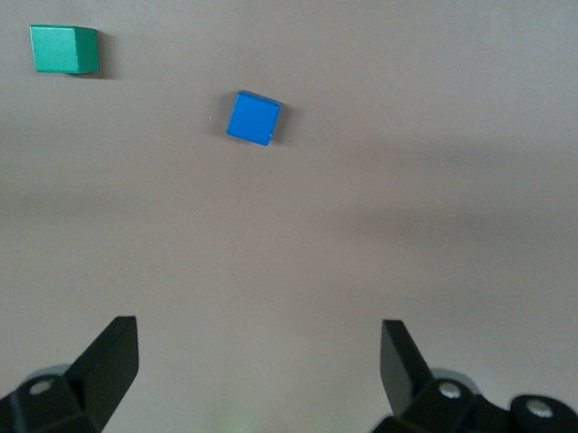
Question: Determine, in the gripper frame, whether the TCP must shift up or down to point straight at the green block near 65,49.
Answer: Up.

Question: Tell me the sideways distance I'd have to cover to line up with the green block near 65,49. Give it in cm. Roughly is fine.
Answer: Left by 23 cm.

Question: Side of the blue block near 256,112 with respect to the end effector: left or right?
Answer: Left.

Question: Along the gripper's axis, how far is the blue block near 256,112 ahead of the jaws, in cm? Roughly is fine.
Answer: 32 cm.

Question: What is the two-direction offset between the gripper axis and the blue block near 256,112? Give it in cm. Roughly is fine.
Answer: Left by 3 cm, then up by 10 cm.

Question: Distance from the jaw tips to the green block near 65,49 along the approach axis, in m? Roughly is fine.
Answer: 0.30 m.

